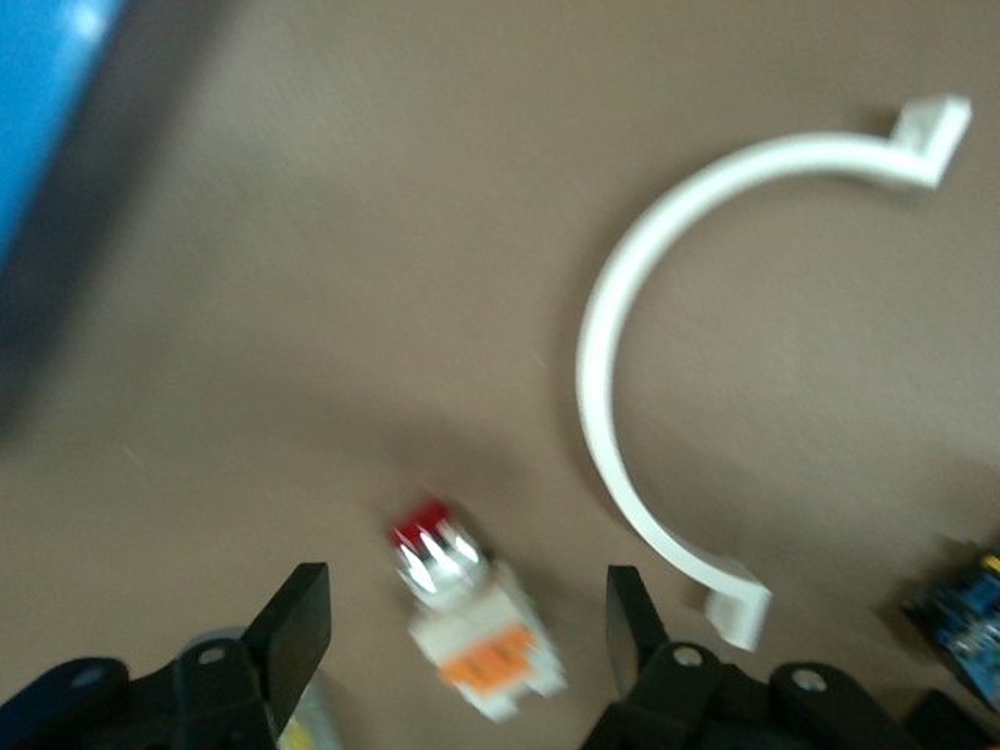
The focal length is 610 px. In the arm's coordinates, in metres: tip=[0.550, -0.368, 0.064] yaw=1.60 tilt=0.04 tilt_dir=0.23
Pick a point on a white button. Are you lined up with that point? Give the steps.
White button: at (469, 624)
Spot straight below the gripper: (475, 537)
Gap right in the image ≈ -0.003 m
Gap up in the image ≈ -0.026 m
Image right, in the arm's axes = (cos(yaw), sin(yaw)) = (cos(1.60), sin(1.60)) = (-0.029, 1.000)
Image up, in the arm's axes = (-sin(yaw), cos(yaw)) = (-1.000, -0.029)
Move = gap right * image right + gap up * image up = -0.003 * (-0.029, 1.000) + (-0.026) * (-1.000, -0.029) = (0.026, -0.002) m
New position = tip + move = (0.550, -0.368) + (0.026, -0.002) = (0.576, -0.370) m
Distance to move = sqrt(0.026^2 + (-0.002)^2) = 0.026 m
Lined up (within 0.02 m)? 0.026 >= 0.02, so no
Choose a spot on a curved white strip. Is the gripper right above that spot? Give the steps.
Curved white strip: at (596, 377)
Spot straight below the gripper: (475, 537)
Gap right in the image ≈ 0.042 m
Gap up in the image ≈ 0.058 m
Image right, in the arm's axes = (cos(yaw), sin(yaw)) = (cos(1.60), sin(1.60)) = (-0.029, 1.000)
Image up, in the arm's axes = (-sin(yaw), cos(yaw)) = (-1.000, -0.029)
Move = gap right * image right + gap up * image up = 0.042 * (-0.029, 1.000) + 0.058 * (-1.000, -0.029) = (-0.059, 0.040) m
New position = tip + move = (0.550, -0.368) + (-0.059, 0.040) = (0.491, -0.328) m
Distance to move = sqrt((-0.059)^2 + 0.040^2) = 0.071 m
Lined up (within 0.02 m)? 0.071 >= 0.02, so no
